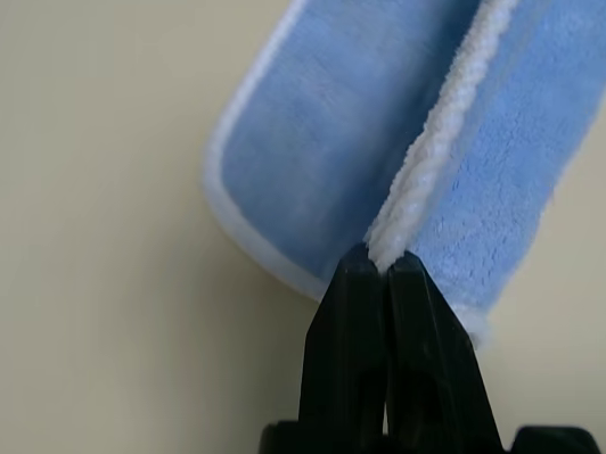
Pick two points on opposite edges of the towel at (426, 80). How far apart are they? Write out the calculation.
Physical span: about 12.9 cm
Edge pixels: (287, 11), (572, 153)
Span in the image = sqrt((572 - 287)^2 + (153 - 11)^2) = 318 px
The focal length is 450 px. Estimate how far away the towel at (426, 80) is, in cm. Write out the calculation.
Depth = focal length * physical span / span in the image = 450 * 12.9 / 318 = 18.3 cm
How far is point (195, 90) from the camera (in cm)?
20.2
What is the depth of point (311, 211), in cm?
18.2
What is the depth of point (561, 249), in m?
0.186
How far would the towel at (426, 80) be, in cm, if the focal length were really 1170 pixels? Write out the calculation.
Depth = focal length * physical span / span in the image = 1170 * 12.9 / 318 = 47.5 cm
